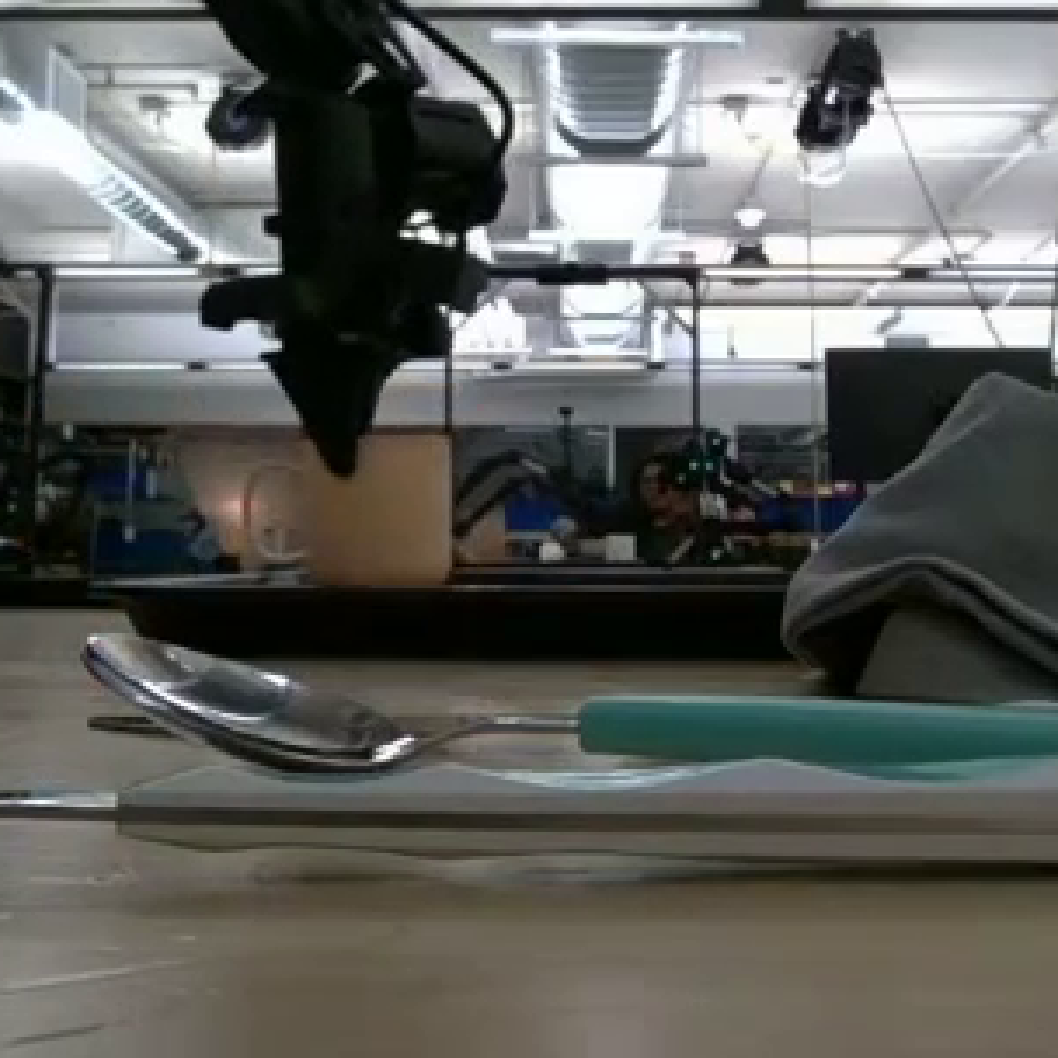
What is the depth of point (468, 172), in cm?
67.1
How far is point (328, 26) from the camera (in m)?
0.608
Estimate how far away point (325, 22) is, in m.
0.607
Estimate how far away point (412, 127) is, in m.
0.648
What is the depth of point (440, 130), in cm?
66.0
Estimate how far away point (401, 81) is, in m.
0.632
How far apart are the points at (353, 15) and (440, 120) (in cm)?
7.9
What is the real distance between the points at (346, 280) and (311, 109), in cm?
9.7
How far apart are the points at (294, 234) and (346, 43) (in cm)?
10.7
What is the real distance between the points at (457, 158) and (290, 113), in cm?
9.9
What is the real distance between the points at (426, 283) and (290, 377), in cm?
9.6
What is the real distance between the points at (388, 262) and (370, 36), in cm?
13.0
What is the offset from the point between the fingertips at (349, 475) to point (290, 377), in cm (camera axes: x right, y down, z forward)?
-3.0, -5.4, -1.1
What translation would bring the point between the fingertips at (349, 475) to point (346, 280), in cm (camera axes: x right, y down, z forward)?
0.5, -10.4, -3.0
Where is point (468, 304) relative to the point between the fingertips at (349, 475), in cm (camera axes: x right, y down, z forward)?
6.7, -9.4, -1.2
